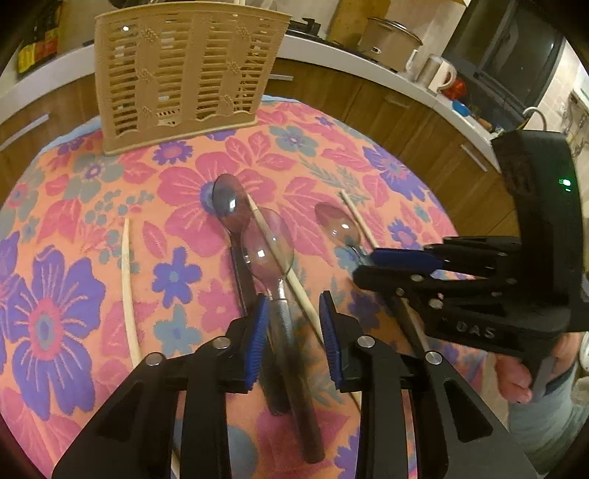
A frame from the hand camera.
Q1. Of the spot at pixel <350, 245> and the spot at pixel <128, 234>, is the latter farther from the camera? Write 1 for yes and 0 for no.
A1. 0

Q2. Please tell me the depth of the spot at pixel <205, 192> as seen from the camera. (in cm) A rough figure will do.
A2. 17 centimetres.

Q3. Depth to the spot at pixel <334, 94>, please. (in cm) A rough figure will do.
A3. 48 centimetres.

Q4. how far away is the spot at pixel <206, 116> from the camera in this shot
(in cm) A rough figure will do.
A4. 20 centimetres.

